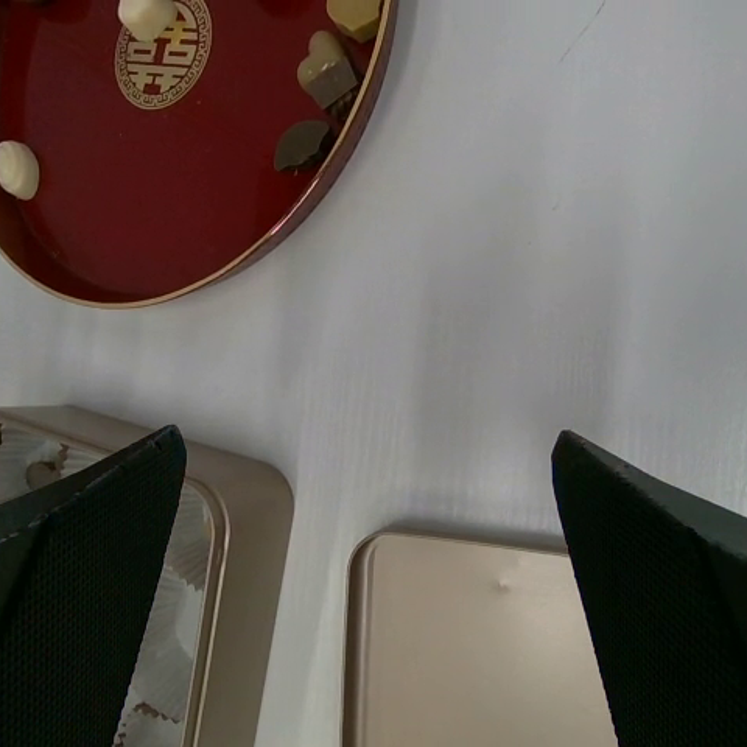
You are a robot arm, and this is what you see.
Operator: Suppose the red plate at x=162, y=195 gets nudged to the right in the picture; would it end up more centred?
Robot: Yes.
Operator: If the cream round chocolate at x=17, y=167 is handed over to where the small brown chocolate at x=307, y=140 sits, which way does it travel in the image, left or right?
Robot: Right.
